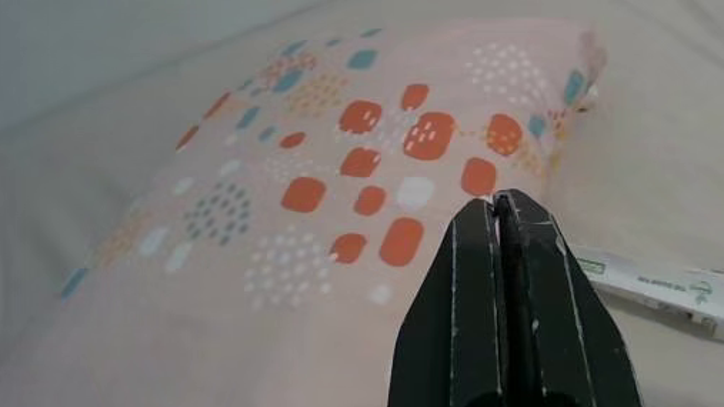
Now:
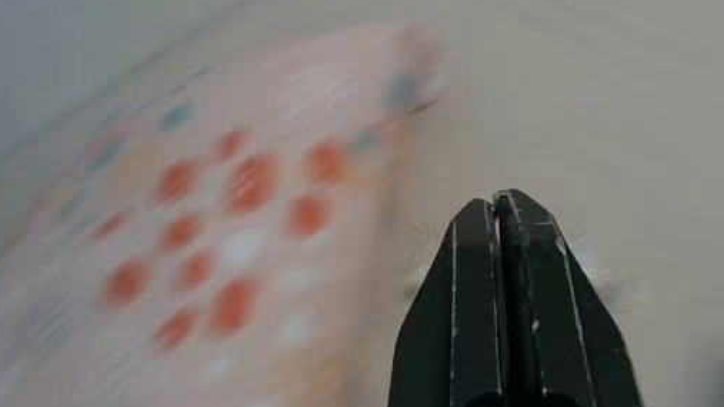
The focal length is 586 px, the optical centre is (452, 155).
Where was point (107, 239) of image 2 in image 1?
[287, 153]
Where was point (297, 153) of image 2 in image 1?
[476, 119]
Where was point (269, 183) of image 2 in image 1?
[446, 139]
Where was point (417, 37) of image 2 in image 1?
[595, 41]
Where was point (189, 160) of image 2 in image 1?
[371, 101]
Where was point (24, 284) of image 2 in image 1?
[203, 175]
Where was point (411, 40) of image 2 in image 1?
[591, 42]
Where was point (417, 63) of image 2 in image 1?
[592, 65]
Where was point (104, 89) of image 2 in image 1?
[265, 25]
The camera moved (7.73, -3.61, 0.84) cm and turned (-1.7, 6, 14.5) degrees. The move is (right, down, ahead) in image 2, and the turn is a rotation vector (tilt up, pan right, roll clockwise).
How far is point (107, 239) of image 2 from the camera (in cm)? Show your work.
Match in image 1: (287, 153)
Lens distortion: small
Without the rotation = (287, 153) rotated by (1.7, -6, -14.5) degrees = (222, 186)
Parallax in x = 222 − 107 = 115 px
Pixels from centre = 222 − 452 = -230 px
Depth = (focal length × move right − pixels from centre × move ahead) ÷ parallax = (586 × 7.73 − (-230) × 0.84) ÷ 115 = (4529.78 − (-193.2)) ÷ 115 = 4722.98 ÷ 115 = 41.1 cm
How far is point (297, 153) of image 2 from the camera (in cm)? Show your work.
Match in image 1: (476, 119)
Lens distortion: small
Without the rotation = (476, 119) rotated by (1.7, -6, -14.5) degrees = (403, 104)
Parallax in x = 403 − 297 = 106 px
Pixels from centre = 403 − 452 = -49 px
Depth = (focal length × move right − pixels from centre × move ahead) ÷ parallax = (586 × 7.73 − (-49) × 0.84) ÷ 106 = (4529.78 − (-41.16)) ÷ 106 = 4570.94 ÷ 106 = 43.1 cm
